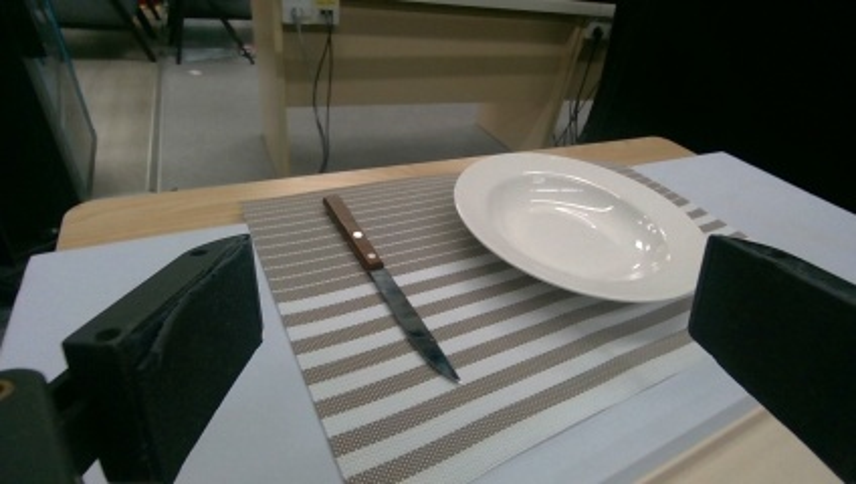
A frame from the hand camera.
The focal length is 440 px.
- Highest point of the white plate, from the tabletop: 3.4cm
